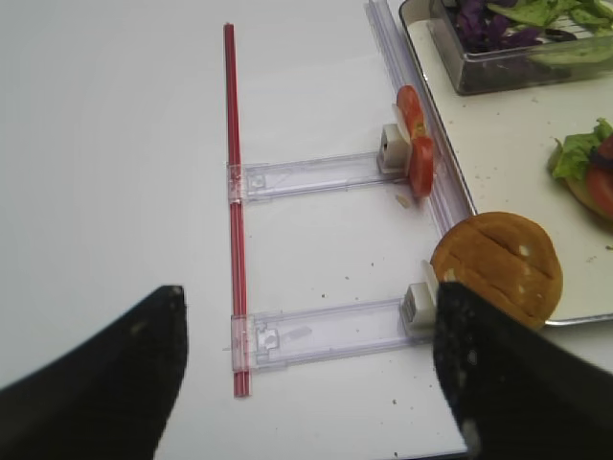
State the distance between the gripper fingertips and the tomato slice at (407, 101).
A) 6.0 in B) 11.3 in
B
